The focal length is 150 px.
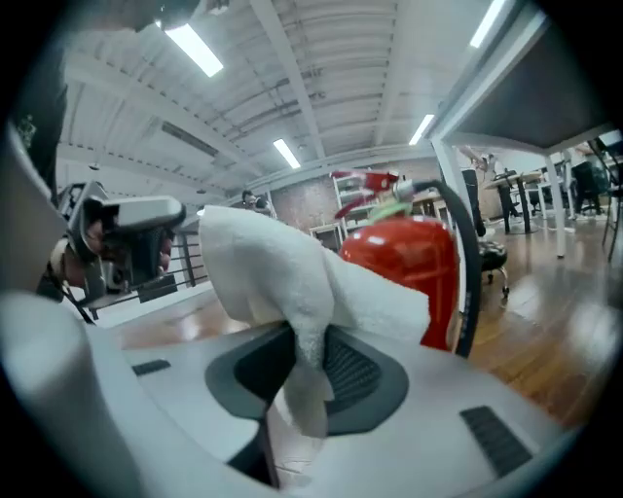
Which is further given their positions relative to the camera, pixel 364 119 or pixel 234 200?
pixel 234 200

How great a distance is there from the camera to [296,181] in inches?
167.99

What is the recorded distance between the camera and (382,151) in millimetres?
3427

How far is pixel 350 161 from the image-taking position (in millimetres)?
3812

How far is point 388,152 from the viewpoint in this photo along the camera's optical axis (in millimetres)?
3472

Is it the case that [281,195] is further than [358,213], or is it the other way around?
[281,195]

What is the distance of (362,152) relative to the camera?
11.238 ft

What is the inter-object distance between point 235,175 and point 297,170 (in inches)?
74.00

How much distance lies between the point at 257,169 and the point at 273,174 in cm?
47.9

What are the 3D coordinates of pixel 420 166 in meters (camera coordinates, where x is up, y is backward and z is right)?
(2.366, -3.429, 3.192)

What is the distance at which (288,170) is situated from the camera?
394.6 cm

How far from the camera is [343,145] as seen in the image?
11.689ft

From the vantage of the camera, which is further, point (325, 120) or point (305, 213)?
point (305, 213)

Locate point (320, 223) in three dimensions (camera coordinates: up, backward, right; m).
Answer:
(0.703, -4.285, 0.272)

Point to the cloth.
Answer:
(283, 272)

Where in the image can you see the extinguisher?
(414, 258)

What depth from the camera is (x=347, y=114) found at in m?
2.412

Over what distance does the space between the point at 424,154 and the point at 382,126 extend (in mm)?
1944

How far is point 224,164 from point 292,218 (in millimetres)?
2483
